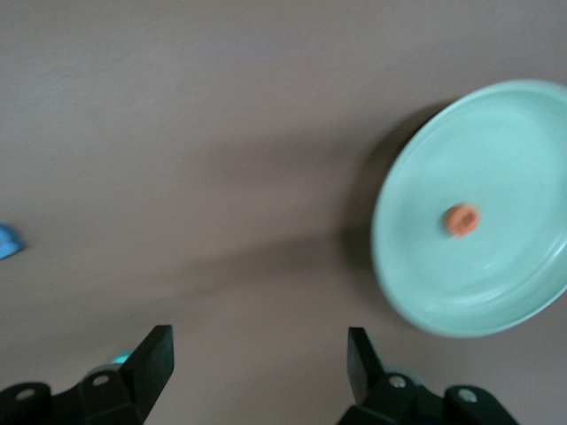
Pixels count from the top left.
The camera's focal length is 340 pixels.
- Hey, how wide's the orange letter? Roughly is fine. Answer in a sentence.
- The orange letter is approximately 1 in in width.
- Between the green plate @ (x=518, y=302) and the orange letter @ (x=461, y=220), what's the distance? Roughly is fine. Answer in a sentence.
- Measured in 3D, the distance from the green plate to the orange letter is 4 in.
